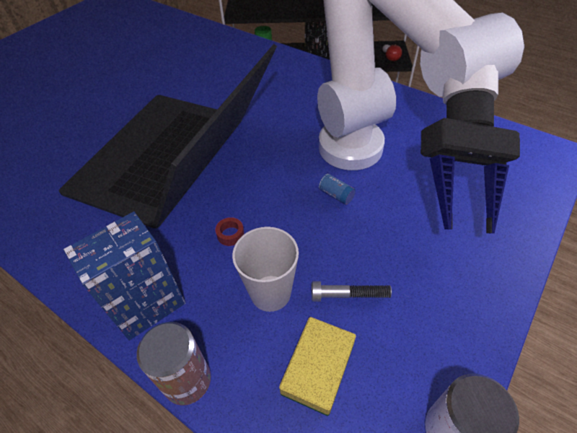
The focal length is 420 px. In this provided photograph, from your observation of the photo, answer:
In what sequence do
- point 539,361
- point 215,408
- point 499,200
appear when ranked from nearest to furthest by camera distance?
point 215,408 → point 499,200 → point 539,361

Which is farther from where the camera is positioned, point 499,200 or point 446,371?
point 499,200

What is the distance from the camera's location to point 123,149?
34.07 inches

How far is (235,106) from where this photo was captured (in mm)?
732

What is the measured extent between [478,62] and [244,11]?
55.44 inches

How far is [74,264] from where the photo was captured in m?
0.50

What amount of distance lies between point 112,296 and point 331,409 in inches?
12.55

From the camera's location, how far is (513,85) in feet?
7.18

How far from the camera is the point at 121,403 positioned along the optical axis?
48.90 inches

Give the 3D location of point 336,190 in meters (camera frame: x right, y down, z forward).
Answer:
(0.087, -0.046, 0.753)

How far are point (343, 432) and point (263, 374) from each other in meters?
0.13

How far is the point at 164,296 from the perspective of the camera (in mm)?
602

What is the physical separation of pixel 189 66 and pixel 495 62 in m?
0.75

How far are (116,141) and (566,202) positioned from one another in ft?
2.92

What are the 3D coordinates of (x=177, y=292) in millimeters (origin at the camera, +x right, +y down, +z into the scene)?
(-165, 113, 617)

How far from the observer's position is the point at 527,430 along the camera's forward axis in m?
1.16

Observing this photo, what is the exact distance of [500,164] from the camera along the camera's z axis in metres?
0.62

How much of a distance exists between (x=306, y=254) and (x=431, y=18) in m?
0.41

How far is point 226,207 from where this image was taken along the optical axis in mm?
772

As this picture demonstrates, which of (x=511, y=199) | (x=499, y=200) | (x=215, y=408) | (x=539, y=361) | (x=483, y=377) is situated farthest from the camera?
(x=539, y=361)

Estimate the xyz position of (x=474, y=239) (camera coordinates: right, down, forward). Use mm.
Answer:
(317, 40, 709)

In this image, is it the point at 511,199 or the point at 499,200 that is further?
the point at 511,199
